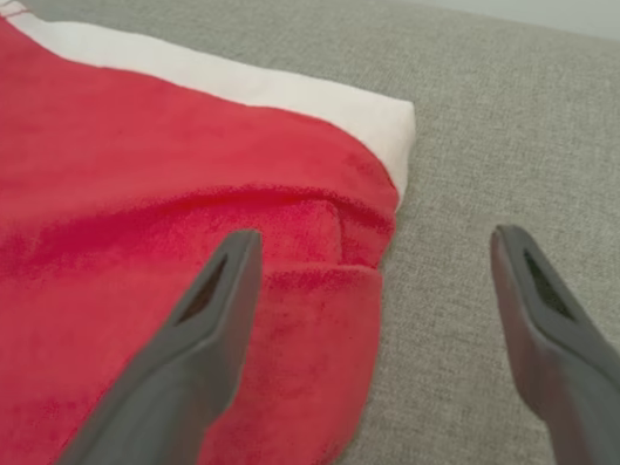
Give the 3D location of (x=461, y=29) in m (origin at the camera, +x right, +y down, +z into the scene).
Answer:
(0.079, -0.107, 0.294)

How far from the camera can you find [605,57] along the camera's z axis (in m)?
0.273

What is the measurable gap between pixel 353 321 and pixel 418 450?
37 mm

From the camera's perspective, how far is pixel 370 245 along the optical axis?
0.165m

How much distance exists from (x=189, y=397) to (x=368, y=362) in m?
0.073

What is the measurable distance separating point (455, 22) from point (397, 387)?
0.712ft

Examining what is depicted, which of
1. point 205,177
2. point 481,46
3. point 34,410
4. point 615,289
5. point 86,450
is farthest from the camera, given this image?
point 481,46

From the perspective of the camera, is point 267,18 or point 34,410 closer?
point 34,410

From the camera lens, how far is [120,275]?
0.140 m

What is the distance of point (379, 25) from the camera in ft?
0.955

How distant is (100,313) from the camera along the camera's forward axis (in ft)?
0.441

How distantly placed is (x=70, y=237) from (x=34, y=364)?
30mm

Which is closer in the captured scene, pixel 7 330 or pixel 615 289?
pixel 7 330

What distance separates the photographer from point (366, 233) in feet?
0.536

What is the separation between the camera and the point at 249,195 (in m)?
0.146

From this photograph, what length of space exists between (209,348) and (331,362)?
0.053 metres

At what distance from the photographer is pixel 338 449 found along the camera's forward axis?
0.436 feet

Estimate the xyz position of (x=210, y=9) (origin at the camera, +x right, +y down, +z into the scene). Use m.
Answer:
(-0.050, -0.114, 0.304)

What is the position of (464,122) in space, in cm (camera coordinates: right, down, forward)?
(6.3, -4.6, 22.9)

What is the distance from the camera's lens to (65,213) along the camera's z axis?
0.142 m

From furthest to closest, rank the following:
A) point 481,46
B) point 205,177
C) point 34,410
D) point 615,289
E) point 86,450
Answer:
point 481,46 → point 615,289 → point 205,177 → point 34,410 → point 86,450

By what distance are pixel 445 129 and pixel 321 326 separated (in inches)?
4.77

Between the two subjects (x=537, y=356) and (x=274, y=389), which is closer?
(x=537, y=356)
